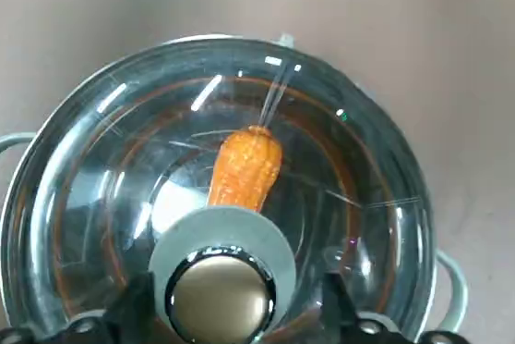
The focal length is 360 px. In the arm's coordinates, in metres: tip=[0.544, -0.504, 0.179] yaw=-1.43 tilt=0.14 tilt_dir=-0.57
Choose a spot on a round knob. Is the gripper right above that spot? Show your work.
Round knob: at (219, 299)
Going straight down, the gripper lands at: (240, 286)
Gap right in the picture ≈ -0.009 m
Gap up in the picture ≈ 0.000 m
Picture right, in the arm's axes = (cos(yaw), sin(yaw)) = (cos(-1.43), sin(-1.43)) = (0.140, -0.990)
Picture up, in the arm's axes = (-sin(yaw), cos(yaw)) = (0.990, 0.140)
Move = gap right * picture right + gap up * picture up = -0.009 * (0.140, -0.990) + 0.000 * (0.990, 0.140) = (-0.001, 0.009) m
New position = tip + move = (0.544, -0.504) + (-0.001, 0.009) = (0.543, -0.495) m
Distance to move = sqrt((-0.001)^2 + 0.009^2) = 0.009 m
Lined up (within 0.02 m)? 0.009 < 0.02, so yes
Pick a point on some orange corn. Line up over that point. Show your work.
Orange corn: at (244, 169)
Going straight down, the gripper lands at: (240, 286)
Gap right in the picture ≈ 0.004 m
Gap up in the picture ≈ 0.049 m
Picture right, in the arm's axes = (cos(yaw), sin(yaw)) = (cos(-1.43), sin(-1.43)) = (0.140, -0.990)
Picture up, in the arm's axes = (-sin(yaw), cos(yaw)) = (0.990, 0.140)
Move = gap right * picture right + gap up * picture up = 0.004 * (0.140, -0.990) + 0.049 * (0.990, 0.140) = (0.049, 0.003) m
New position = tip + move = (0.544, -0.504) + (0.049, 0.003) = (0.593, -0.501) m
Distance to move = sqrt(0.049^2 + 0.003^2) = 0.049 m
Lined up to begin with (within 0.02 m)? 0.049 >= 0.02, so no
